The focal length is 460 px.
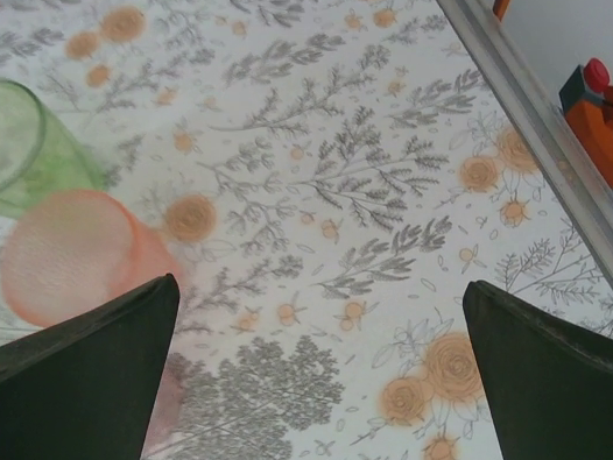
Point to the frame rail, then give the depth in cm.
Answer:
(556, 150), 34.6 cm

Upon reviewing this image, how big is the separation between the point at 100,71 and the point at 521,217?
0.37 metres

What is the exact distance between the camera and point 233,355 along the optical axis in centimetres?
32.0

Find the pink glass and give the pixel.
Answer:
(67, 255)

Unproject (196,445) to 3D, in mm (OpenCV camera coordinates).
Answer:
(-73, 143, 306)

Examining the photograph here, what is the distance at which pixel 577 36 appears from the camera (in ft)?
1.07

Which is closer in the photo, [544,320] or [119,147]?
[544,320]

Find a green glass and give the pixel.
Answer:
[2,144]

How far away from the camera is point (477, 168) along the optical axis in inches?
13.47

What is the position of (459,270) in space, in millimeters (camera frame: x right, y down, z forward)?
(109, 29, 320)

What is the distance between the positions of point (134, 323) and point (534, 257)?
0.940 feet

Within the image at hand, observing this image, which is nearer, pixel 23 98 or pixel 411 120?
pixel 23 98

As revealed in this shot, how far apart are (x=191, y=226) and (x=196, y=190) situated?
3.0 cm

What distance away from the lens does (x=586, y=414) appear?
7.8cm

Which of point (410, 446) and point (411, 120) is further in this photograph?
point (411, 120)

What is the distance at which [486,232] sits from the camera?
32.7 centimetres

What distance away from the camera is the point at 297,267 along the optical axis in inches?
13.15

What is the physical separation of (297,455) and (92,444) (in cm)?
22.7

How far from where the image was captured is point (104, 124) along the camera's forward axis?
0.39 meters

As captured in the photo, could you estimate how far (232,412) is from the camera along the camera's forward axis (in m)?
0.31
